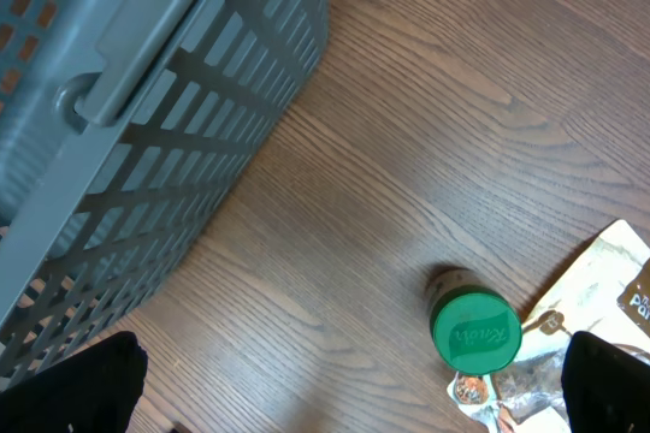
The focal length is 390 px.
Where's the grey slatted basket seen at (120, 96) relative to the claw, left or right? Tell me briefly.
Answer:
That's left.
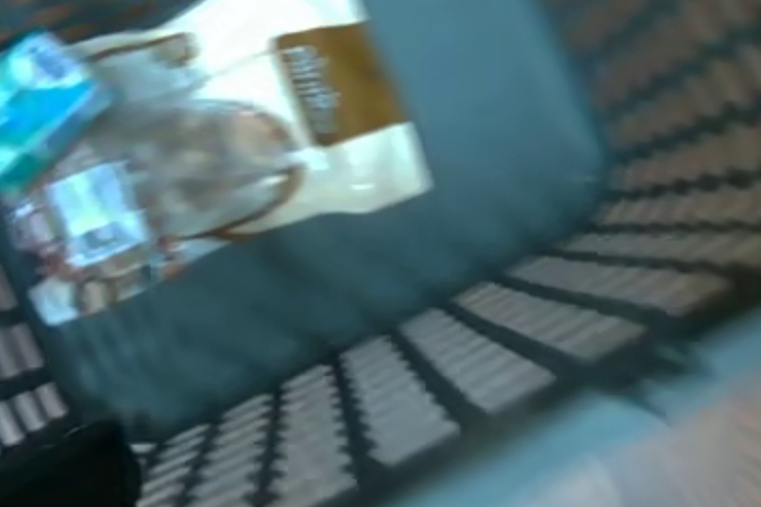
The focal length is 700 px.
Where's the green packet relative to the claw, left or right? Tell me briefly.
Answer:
That's left.
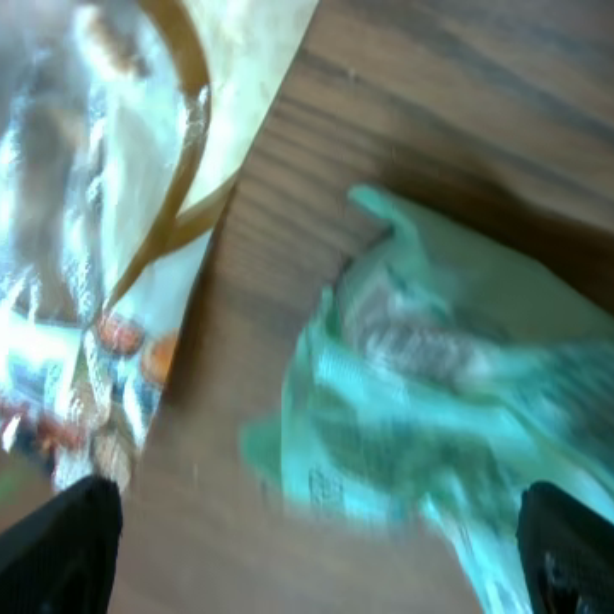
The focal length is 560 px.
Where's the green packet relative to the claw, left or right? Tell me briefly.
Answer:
That's right.
